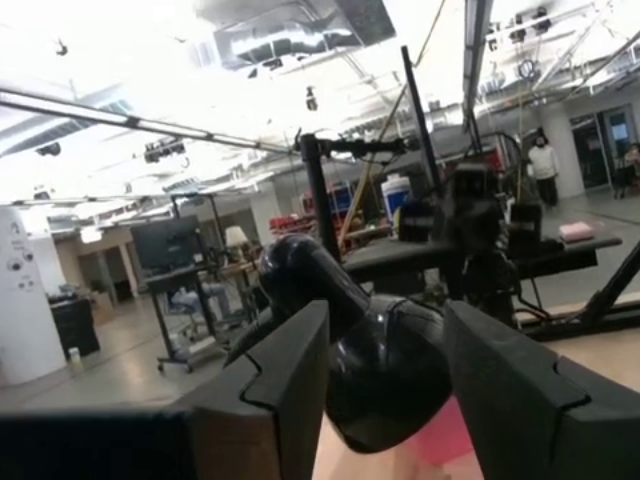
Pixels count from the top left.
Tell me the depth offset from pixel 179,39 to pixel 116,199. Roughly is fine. Estimated 2.0 meters.
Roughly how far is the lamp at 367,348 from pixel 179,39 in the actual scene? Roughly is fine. It comes to 3.9 meters.
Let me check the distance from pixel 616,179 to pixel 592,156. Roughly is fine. They're about 0.4 meters apart.
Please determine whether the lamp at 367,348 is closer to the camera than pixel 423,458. Yes.
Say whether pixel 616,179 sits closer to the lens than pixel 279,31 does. No.
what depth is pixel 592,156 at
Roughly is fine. Somewhere near 4.8 meters.
